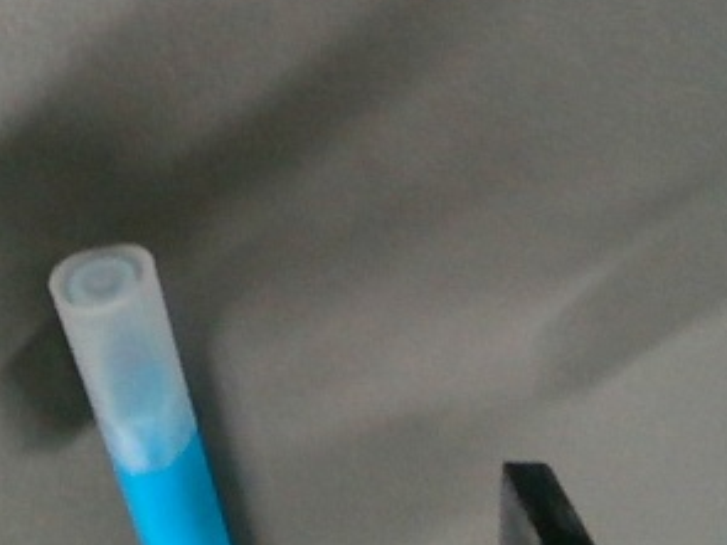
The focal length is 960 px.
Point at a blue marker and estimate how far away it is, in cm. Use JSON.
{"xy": [104, 289], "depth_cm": 13.0}
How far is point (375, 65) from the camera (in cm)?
13.0
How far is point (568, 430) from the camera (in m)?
0.175
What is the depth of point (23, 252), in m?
0.139
